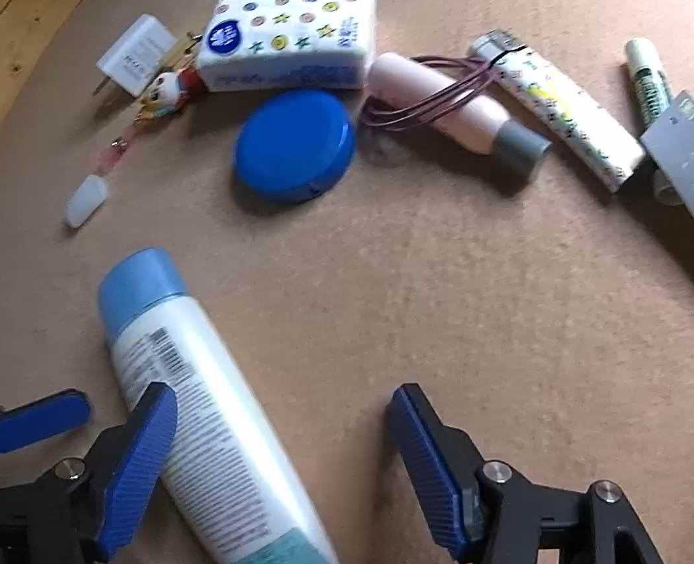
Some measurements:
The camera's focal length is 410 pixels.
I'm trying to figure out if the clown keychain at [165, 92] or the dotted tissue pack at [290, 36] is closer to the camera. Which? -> dotted tissue pack
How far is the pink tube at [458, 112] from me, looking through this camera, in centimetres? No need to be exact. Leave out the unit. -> 13
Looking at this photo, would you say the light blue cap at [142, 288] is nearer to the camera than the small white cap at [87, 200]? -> Yep
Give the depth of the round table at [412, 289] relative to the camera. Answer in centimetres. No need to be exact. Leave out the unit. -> 14
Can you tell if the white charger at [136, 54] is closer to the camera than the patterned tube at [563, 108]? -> Nope
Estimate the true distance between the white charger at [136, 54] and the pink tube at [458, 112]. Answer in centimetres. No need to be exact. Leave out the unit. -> 20
